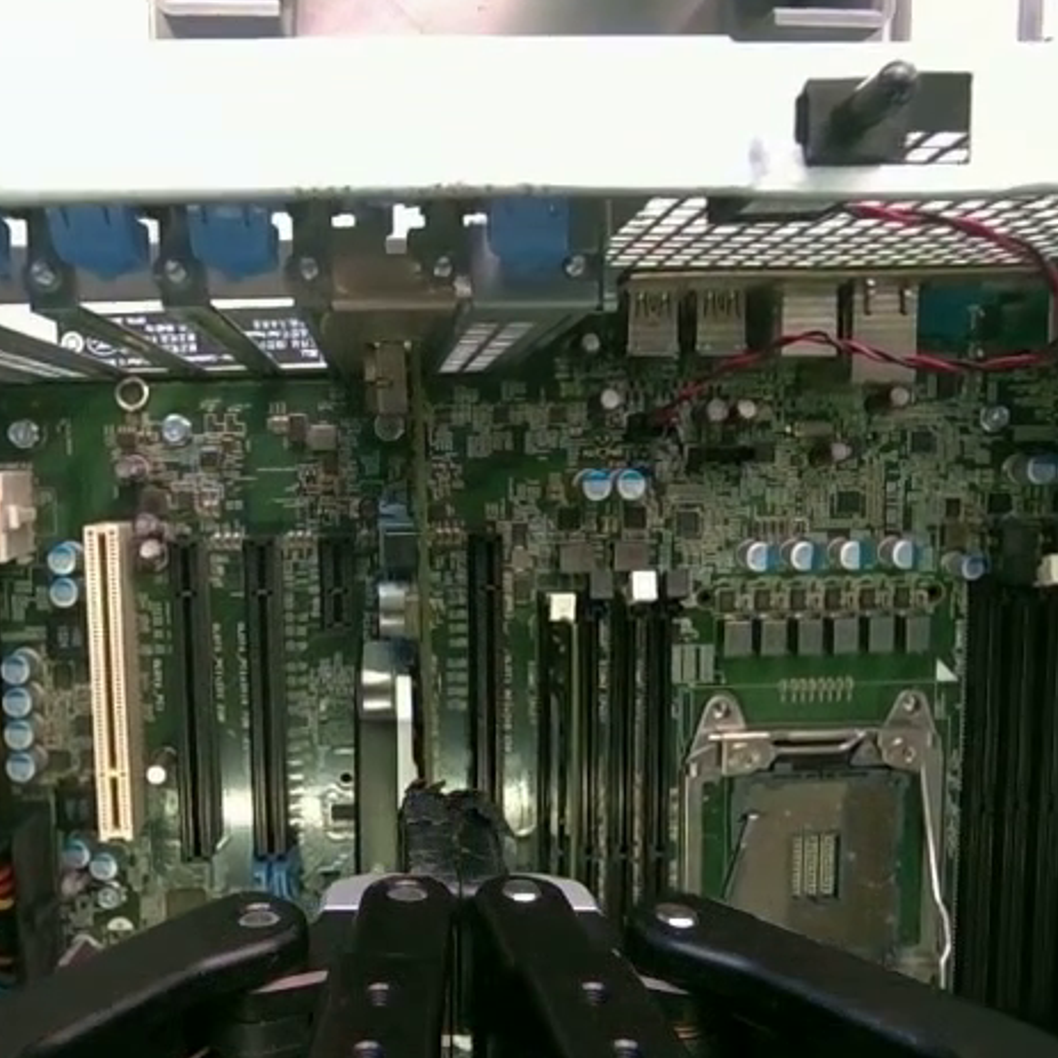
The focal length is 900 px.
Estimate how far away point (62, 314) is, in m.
0.144
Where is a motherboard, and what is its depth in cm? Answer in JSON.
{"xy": [670, 629], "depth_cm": 24.8}
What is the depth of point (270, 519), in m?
0.249
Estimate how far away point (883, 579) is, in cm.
25.4
